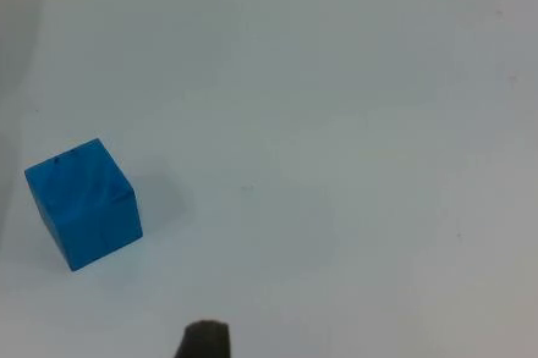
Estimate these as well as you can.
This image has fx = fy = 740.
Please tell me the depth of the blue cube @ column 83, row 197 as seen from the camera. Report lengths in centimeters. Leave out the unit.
43
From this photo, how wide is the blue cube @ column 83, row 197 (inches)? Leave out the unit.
2
